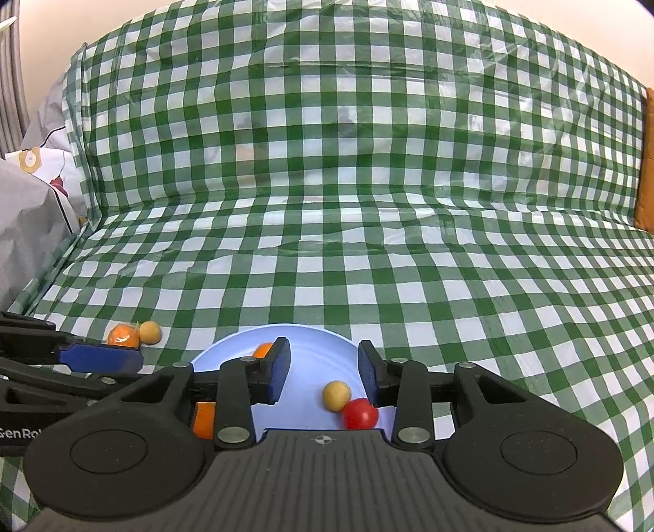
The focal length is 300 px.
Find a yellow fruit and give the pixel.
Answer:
(336, 395)

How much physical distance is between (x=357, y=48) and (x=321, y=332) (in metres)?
0.475

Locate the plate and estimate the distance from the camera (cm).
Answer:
(319,340), 29.3 cm

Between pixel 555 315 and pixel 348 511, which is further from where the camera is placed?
pixel 555 315

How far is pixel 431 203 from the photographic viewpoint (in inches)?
20.44

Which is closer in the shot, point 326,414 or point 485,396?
point 485,396

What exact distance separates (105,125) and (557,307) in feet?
2.772

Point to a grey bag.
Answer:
(25,229)

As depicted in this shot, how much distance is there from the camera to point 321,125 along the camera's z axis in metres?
0.494

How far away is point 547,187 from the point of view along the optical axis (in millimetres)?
518

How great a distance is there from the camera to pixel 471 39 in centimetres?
40.1

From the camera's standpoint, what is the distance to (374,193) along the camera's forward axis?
54.5cm

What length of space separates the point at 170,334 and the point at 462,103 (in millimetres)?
601

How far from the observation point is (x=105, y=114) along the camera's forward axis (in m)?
0.434

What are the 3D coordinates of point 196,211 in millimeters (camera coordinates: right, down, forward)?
(-238, -117, 523)

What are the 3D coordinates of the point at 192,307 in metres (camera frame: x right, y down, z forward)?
(-0.165, 0.041, 0.354)

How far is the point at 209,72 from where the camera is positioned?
17.07 inches

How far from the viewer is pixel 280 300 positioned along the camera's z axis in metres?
0.358

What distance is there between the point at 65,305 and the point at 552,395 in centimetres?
64.9

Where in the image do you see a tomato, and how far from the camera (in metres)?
[360, 413], 0.224 metres

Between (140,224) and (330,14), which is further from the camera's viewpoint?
(140,224)
